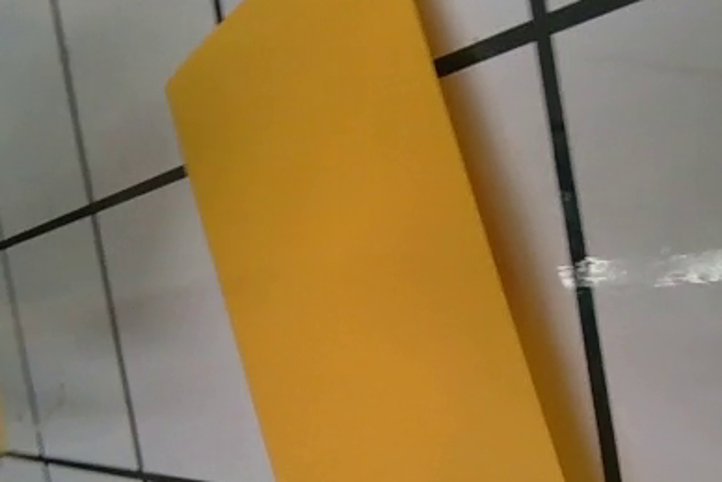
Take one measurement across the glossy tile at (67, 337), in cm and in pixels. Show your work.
Real size: about 9.4 cm
Edges: (48, 234), (91, 461)
Size in pixels = sqrt((91 - 48)^2 + (461 - 234)^2) = 231 px
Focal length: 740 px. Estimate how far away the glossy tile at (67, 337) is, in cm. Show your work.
Depth = focal length * real size / size in pixels = 740 * 9.4 / 231 = 30.1 cm
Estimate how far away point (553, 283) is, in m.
0.142
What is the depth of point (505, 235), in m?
0.147
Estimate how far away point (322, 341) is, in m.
0.189
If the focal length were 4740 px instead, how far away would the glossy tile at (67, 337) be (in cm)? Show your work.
Depth = focal length * real size / size in pixels = 4740 * 9.4 / 231 = 192.9 cm
